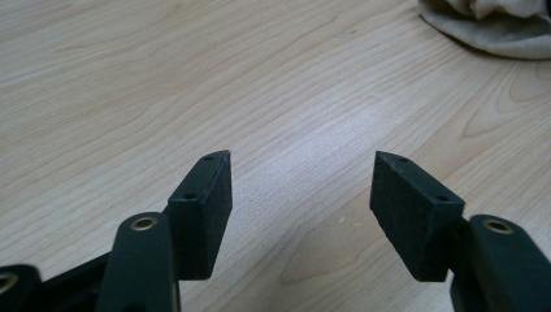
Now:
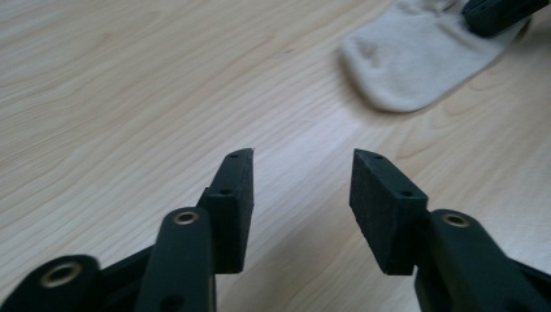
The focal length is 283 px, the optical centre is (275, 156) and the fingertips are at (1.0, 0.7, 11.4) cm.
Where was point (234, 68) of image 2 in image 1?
[301, 43]
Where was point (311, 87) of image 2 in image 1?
[377, 66]
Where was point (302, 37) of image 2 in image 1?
[366, 19]
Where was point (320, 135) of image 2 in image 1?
[386, 110]
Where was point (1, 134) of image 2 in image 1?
[87, 87]
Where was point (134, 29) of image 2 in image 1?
[204, 2]
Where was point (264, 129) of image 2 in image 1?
[331, 100]
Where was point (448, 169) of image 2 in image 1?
[514, 151]
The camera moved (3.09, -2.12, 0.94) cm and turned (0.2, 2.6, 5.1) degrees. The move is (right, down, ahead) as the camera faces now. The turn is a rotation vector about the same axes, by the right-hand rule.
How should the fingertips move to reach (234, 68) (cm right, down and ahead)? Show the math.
In image 1: (301, 43)
Lens distortion: small
With the camera's turn undone = (301, 43) rotated by (-0.2, -2.6, -5.1) degrees = (278, 43)
Shift in x = 278 - 234 = 44 px
Pixels from centre = 278 - 275 = 3 px
Depth = (focal length * move right - pixels from centre * move ahead) / shift = (283 * 3.09 - 3 * 0.94) / 44 = (874.47 - 2.82) / 44 = 871.65 / 44 = 19.8 cm
Right of the camera = (x - centre x) * depth / focal length = (234 - 275) * 19.8 / 283 = -2.9 cm
Down from the camera = (y - centre y) * depth / focal length = (68 - 156) * 19.8 / 283 = -6.2 cm
Offset = (right, down, depth) - fingertips = (-2.9, -6.2, 19.8) - (1.0, 0.7, 11.4) = (-3.9, -6.9, 8.4) cm
Would the fingertips close on that exact spot? no
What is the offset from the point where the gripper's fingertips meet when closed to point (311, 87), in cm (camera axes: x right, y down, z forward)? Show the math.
In image 1: (377, 66)
Lens distortion: small
With the camera's turn undone = (377, 66) rotated by (-0.2, -2.6, -5.1) degrees = (354, 60)
Shift in x = 354 - 311 = 43 px
Pixels from centre = 354 - 275 = 79 px
Depth = (focal length * move right - pixels from centre * move ahead) / shift = (283 * 3.09 - 79 * 0.94) / 43 = (874.47 - 74.26) / 43 = 800.21 / 43 = 18.6 cm
Right of the camera = (x - centre x) * depth / focal length = (311 - 275) * 18.6 / 283 = 2.4 cm
Down from the camera = (y - centre y) * depth / focal length = (87 - 156) * 18.6 / 283 = -4.5 cm
Offset = (right, down, depth) - fingertips = (2.4, -4.5, 18.6) - (1.0, 0.7, 11.4) = (1.4, -5.2, 7.2) cm
Would the fingertips close on that exact spot? no
